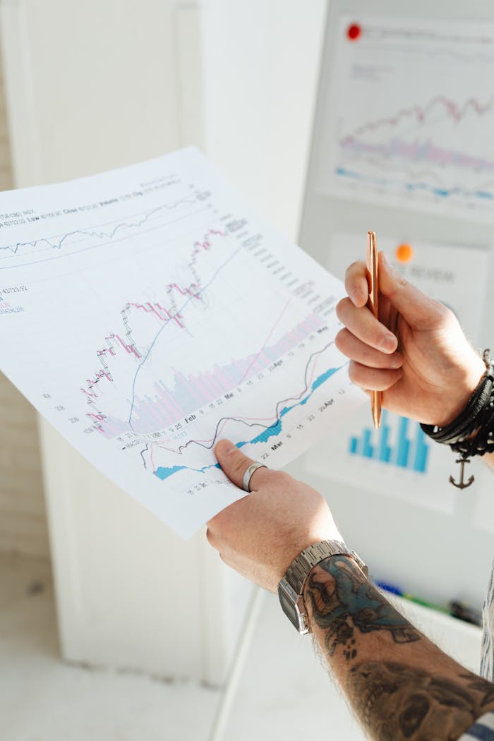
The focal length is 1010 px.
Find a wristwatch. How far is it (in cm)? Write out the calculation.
Position in the image: (300, 575)
Edges: (284, 612), (337, 540)
Size in pixels = √((337 - 284)² + (612 - 540)²) = 89 px
Physical size ≈ 5.6 cm
Distance = focal length · physical size / size in pixels = 1010 · 5.6 / 89 = 63.6 cm
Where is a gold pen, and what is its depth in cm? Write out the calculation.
Position in the image: (374, 310)
Edges: (371, 232), (377, 428)
Size in pixels = √((377 - 371)² + (428 - 232)²) = 196 px
Physical size ≈ 13.7 cm
Distance = focal length · physical size / size in pixels = 1010 · 13.7 / 196 = 70.6 cm
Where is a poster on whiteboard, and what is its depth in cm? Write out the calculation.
Position in the image: (396, 433)
Edges: (385, 493), (432, 245)
Size in pixels = √((432 - 385)² + (493 - 245)²) = 252 px
Physical size ≈ 27.9 cm
Distance = focal length · physical size / size in pixels = 1010 · 27.9 / 252 = 111.8 cm
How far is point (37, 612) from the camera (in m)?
1.442
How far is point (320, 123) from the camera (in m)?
1.071
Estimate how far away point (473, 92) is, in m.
0.984
